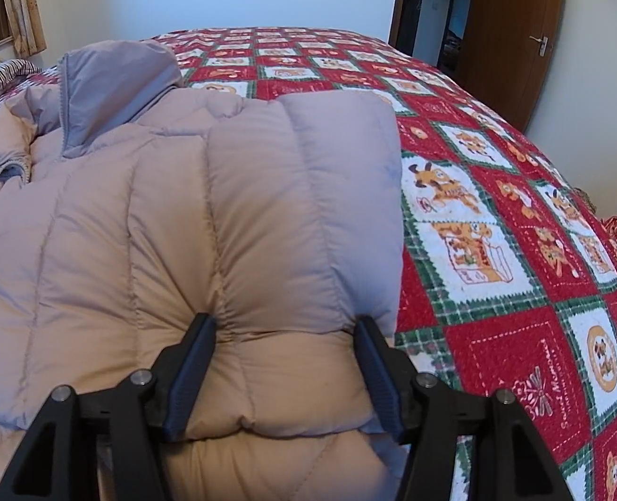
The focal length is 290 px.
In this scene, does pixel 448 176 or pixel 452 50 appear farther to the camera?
pixel 452 50

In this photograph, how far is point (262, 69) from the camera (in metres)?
0.377

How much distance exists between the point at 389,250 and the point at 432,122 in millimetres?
266

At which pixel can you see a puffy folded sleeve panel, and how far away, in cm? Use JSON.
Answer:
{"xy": [244, 221], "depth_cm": 10.2}

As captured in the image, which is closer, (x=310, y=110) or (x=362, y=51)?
(x=310, y=110)

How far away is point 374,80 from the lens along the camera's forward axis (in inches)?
15.21

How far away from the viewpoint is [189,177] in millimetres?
118

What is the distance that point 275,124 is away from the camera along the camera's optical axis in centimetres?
13.4

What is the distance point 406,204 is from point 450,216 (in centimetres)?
3.3

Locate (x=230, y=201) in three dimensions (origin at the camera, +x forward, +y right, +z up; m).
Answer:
(0.107, -0.030, 0.019)

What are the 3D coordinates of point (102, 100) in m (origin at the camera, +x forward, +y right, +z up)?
(0.166, -0.163, 0.123)

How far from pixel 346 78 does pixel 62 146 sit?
38.1cm

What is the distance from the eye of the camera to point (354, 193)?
110 mm

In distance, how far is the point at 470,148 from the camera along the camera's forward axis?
26.2 centimetres

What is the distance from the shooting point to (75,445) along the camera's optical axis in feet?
0.130

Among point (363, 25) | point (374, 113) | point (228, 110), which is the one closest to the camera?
point (374, 113)

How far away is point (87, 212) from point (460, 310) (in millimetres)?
192

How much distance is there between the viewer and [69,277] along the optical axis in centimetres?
8.4
